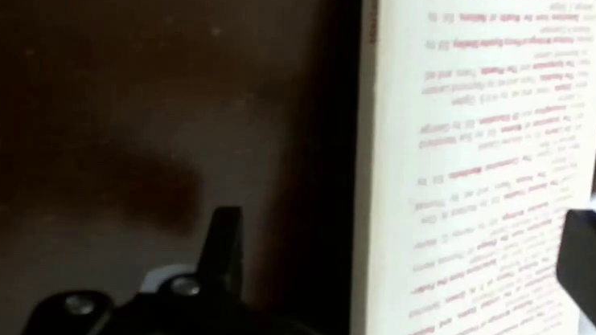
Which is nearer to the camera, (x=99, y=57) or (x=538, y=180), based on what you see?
(x=99, y=57)

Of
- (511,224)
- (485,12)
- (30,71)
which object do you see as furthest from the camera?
(511,224)

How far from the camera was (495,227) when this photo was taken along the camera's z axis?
0.673ft

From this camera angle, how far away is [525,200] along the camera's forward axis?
213 mm

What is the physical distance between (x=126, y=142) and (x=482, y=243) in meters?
0.124

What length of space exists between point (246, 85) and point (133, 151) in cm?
3.4

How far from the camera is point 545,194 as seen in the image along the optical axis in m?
0.220

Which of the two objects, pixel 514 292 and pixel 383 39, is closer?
pixel 383 39

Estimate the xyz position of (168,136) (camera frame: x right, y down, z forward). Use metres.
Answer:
(-0.032, -0.008, 0.147)

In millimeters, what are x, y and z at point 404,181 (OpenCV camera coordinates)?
(31, 4, 173)

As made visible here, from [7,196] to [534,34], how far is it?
16.5cm

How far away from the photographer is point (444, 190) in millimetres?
184

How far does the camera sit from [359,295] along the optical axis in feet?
0.583

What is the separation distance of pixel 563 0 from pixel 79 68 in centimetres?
16.0

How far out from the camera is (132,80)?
0.444 feet

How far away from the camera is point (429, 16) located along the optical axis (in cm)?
16.4

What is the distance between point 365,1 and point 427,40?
0.022m

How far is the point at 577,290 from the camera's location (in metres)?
0.151

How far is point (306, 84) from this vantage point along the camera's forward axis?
0.545 feet

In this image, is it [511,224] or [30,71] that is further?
[511,224]

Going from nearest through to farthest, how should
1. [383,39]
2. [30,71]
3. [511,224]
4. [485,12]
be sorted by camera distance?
[30,71] → [383,39] → [485,12] → [511,224]

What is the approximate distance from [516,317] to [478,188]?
6.2cm

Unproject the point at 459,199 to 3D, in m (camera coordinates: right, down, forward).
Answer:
(0.052, 0.010, 0.190)
